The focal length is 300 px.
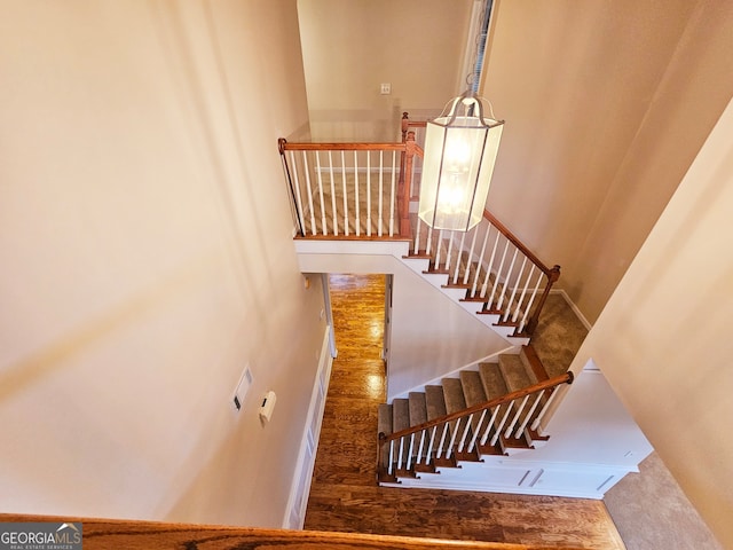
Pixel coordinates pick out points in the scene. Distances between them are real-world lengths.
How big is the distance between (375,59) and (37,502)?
4.32 metres

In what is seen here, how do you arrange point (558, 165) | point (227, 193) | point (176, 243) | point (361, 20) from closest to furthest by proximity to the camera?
point (176, 243)
point (227, 193)
point (558, 165)
point (361, 20)

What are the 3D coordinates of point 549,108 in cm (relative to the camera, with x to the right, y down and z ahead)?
(162, -148, 264)

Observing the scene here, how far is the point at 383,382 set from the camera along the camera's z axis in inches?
155

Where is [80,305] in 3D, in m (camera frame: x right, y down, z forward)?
(-0.70, 0.07, 0.73)

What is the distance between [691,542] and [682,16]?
4.10 m

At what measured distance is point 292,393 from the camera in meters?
2.43

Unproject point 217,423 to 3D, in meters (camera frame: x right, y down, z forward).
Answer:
(-0.66, 0.66, 1.32)

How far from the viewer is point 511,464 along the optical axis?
2.64 meters

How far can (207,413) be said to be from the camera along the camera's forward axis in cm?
125

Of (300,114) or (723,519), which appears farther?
(300,114)

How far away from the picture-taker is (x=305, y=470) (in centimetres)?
279

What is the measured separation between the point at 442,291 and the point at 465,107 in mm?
1720

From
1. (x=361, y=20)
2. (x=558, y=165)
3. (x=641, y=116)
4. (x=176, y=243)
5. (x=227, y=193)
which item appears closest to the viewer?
(x=176, y=243)

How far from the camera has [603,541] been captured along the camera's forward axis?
2.62 m

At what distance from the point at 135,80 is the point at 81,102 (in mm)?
229

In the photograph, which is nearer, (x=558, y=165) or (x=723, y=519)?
(x=723, y=519)

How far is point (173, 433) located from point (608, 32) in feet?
12.0

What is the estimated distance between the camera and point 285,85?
2225 mm

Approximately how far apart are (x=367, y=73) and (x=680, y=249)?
3.59m

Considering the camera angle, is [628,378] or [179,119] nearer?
[179,119]

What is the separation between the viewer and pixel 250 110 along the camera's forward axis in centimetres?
168

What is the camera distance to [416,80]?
12.1 ft
